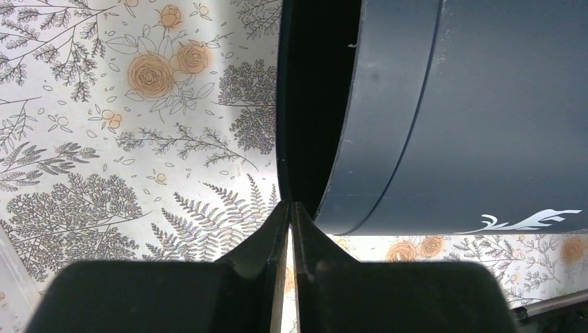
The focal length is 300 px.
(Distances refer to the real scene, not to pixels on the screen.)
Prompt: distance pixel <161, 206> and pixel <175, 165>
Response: 1.7 inches

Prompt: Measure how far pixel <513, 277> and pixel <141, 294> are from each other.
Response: 19.2 inches

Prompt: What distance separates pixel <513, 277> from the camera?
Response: 15.3 inches

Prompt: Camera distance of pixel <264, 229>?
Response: 4.0 inches

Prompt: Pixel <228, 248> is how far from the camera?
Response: 12.0 inches

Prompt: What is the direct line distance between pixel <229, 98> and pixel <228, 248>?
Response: 5.9 inches

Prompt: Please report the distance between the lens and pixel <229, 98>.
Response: 11.2 inches

